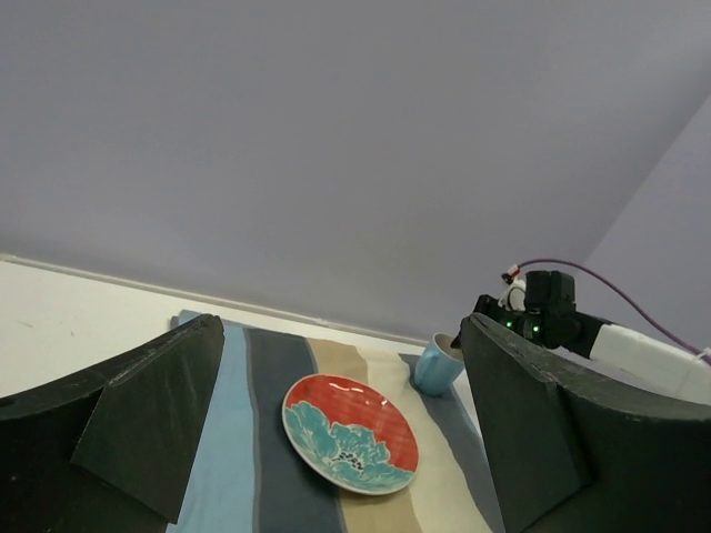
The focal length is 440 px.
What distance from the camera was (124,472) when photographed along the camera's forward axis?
0.293ft

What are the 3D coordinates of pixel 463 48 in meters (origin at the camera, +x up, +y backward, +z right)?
(0.360, -0.691, 0.168)

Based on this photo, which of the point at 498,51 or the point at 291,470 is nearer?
the point at 291,470

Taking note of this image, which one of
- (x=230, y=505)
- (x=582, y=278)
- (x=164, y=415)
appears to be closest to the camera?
(x=164, y=415)

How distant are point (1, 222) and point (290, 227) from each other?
43.7cm

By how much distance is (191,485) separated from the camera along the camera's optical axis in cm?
47.0

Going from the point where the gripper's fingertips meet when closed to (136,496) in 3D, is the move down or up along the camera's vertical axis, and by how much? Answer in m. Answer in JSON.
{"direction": "down", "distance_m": 0.032}

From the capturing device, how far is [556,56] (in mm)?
739

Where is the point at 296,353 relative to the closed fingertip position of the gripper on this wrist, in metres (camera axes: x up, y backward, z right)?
(-0.121, -0.592, -0.101)

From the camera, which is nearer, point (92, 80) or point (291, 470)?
point (291, 470)

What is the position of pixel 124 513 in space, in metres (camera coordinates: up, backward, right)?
(-0.050, -0.090, -0.049)

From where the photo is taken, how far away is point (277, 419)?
0.60m

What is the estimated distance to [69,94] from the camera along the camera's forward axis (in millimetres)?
586

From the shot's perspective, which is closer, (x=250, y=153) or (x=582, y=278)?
(x=250, y=153)

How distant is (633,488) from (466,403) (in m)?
0.86

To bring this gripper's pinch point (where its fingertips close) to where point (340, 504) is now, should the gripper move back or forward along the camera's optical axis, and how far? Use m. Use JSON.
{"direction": "forward", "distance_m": 0.388}

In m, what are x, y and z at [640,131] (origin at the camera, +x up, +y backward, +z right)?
(0.288, -0.874, 0.573)

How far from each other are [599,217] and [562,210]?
110 mm

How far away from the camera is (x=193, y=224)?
0.73 meters

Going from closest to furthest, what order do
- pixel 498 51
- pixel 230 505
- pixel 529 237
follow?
pixel 230 505 → pixel 498 51 → pixel 529 237

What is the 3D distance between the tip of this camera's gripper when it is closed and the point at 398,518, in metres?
0.51

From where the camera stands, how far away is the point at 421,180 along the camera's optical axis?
80.1 cm

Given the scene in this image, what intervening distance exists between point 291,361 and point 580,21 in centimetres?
74.4

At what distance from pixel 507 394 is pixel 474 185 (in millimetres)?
781

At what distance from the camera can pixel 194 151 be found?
2.195ft

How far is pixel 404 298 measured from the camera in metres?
0.94

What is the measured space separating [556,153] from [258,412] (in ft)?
2.37
